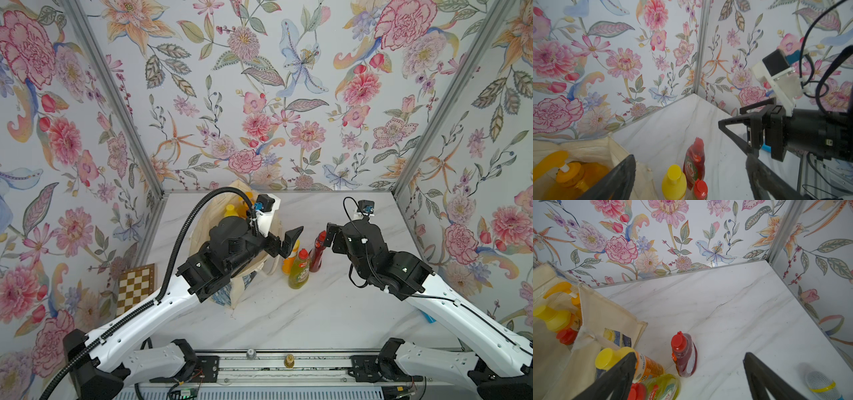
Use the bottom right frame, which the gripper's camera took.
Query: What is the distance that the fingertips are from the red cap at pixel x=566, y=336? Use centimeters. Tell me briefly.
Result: 32.3 cm in a straight line.
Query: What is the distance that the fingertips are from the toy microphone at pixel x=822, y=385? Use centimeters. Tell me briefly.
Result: 37.8 cm in a straight line.
